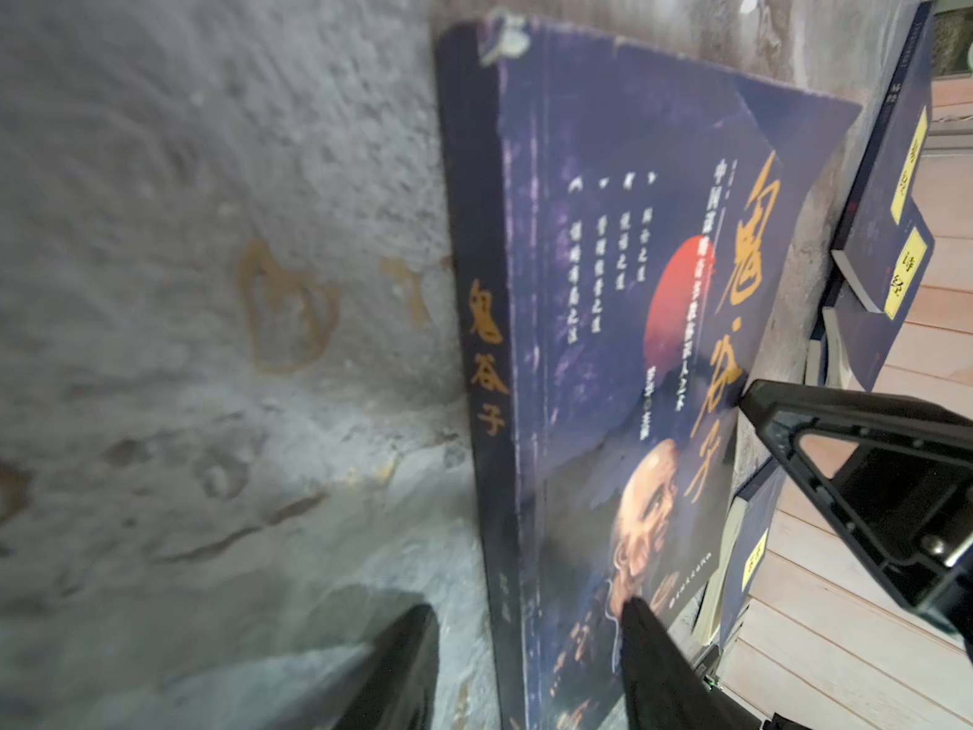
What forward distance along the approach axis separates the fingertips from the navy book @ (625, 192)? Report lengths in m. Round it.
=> approximately 0.02 m
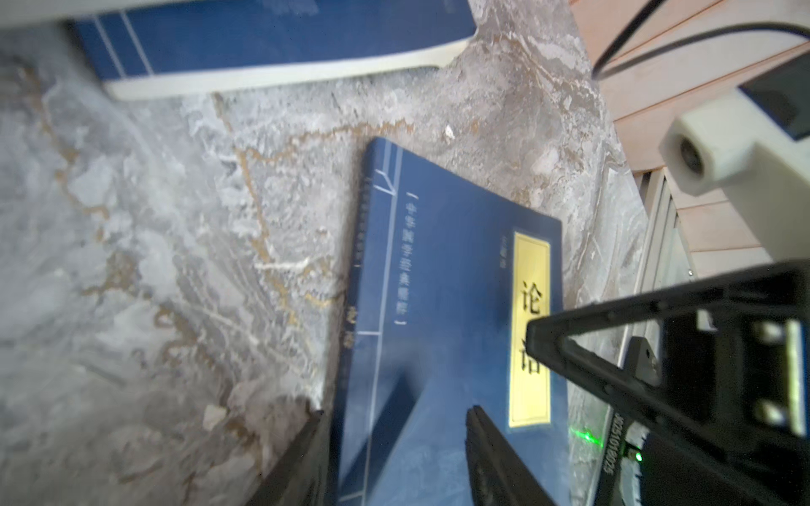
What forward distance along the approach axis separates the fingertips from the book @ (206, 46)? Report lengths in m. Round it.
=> approximately 0.03 m
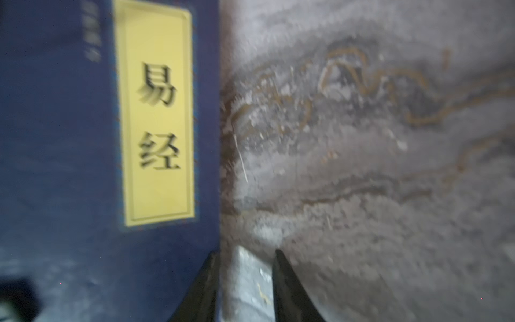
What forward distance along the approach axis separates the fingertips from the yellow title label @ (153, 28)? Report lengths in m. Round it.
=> approximately 0.03 m
